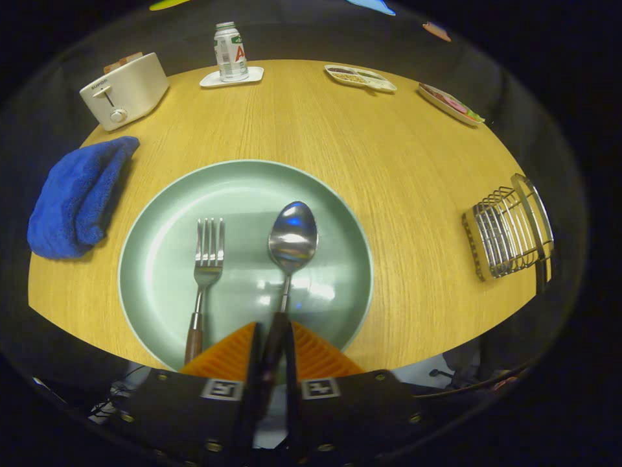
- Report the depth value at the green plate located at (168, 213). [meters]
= 0.151
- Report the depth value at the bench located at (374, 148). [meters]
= 0.245
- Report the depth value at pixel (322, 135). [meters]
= 0.242
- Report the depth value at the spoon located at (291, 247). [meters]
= 0.155
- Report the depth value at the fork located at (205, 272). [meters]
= 0.142
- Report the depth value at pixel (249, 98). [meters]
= 0.266
